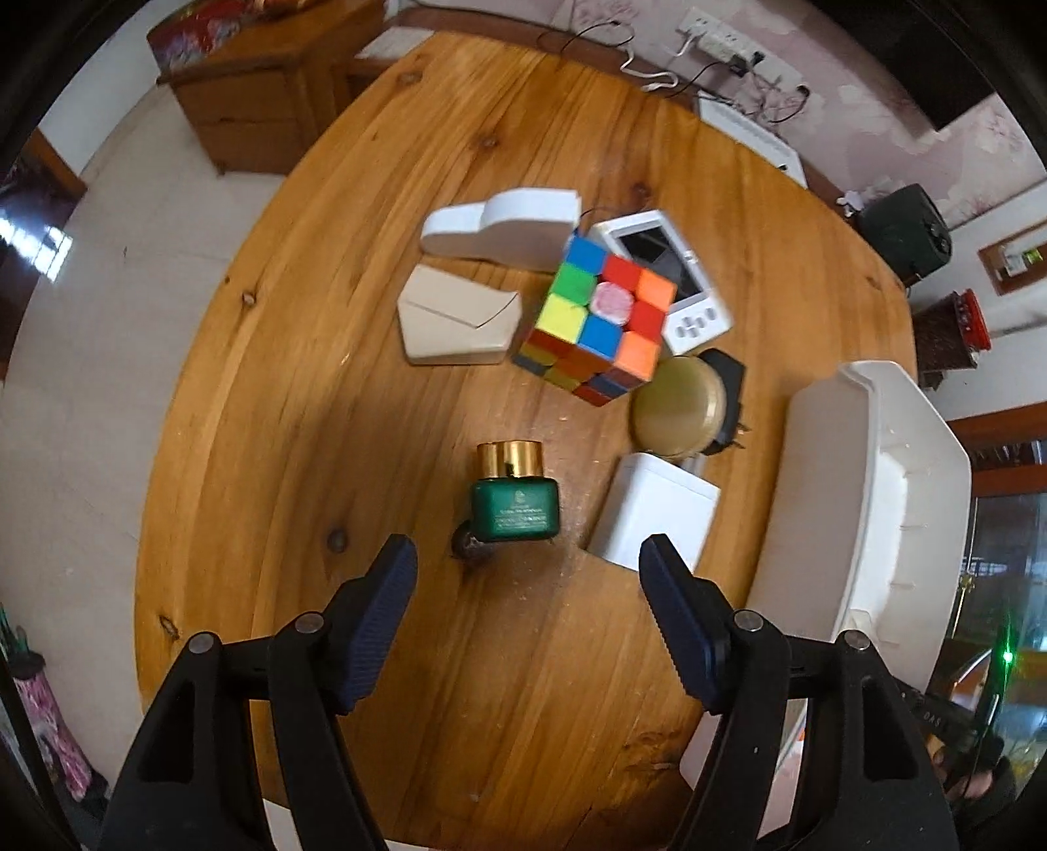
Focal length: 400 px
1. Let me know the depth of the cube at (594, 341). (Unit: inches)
around 6 in
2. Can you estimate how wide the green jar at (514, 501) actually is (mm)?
around 36 mm
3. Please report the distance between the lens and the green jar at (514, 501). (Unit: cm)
around 16 cm
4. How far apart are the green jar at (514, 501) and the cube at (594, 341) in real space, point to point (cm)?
around 7 cm
